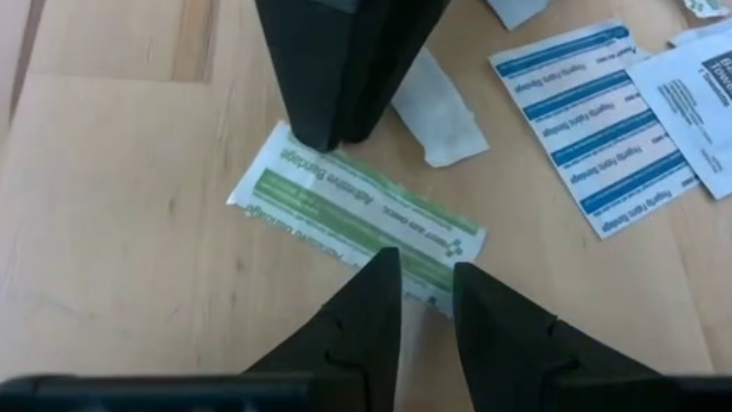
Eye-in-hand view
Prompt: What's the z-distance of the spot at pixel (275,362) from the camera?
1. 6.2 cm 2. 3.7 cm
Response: 1. 6.2 cm

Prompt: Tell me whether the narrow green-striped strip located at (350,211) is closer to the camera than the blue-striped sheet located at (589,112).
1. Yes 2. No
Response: 1. Yes

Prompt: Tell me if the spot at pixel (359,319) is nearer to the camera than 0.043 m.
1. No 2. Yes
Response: 1. No

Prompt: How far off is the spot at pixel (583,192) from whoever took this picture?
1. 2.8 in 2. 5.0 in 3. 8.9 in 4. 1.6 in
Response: 2. 5.0 in

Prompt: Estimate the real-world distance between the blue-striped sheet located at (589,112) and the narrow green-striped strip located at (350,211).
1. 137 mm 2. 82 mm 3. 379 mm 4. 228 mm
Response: 2. 82 mm

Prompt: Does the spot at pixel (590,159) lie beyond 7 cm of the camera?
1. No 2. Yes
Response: 2. Yes

